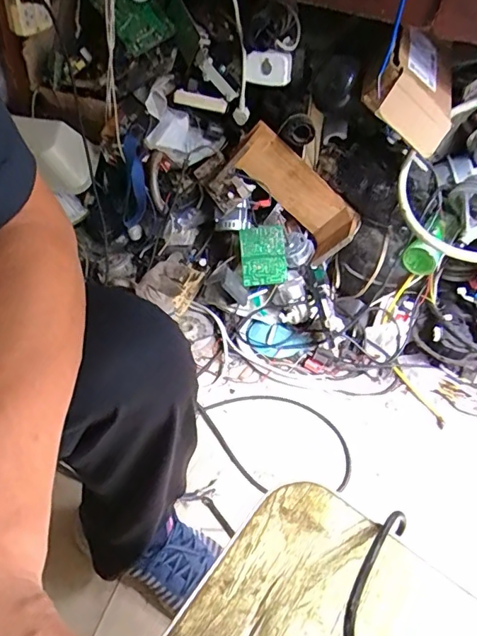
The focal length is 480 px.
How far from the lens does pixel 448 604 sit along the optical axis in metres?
0.318

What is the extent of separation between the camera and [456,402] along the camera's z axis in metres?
1.026

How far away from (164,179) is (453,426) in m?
0.792

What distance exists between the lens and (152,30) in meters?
0.948

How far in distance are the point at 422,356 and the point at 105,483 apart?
0.777 meters

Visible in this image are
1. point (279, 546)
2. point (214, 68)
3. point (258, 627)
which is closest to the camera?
point (258, 627)

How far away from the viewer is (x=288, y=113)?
3.275ft

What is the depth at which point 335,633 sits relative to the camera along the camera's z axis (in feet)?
0.986

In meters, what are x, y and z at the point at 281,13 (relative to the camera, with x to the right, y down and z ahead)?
(0.079, -0.561, 0.895)

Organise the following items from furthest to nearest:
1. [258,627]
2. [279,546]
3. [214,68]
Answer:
[214,68]
[279,546]
[258,627]

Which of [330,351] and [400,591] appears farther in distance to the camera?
[330,351]

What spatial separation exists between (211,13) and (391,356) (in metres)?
0.769

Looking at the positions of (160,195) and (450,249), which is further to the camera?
(160,195)

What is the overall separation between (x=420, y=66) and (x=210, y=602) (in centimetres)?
93.6

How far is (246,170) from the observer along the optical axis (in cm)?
105.0

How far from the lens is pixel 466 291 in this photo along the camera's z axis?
102.5 centimetres

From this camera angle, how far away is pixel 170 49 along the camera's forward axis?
96.8 cm

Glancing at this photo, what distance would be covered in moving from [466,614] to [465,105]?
0.941 metres

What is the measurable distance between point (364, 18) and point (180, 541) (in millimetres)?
886

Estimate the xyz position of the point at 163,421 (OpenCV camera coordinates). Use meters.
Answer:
(-0.060, 0.083, 0.390)

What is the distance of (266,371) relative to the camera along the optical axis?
1.000 m

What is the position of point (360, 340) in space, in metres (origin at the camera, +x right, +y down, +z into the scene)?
(0.264, 0.049, 1.046)
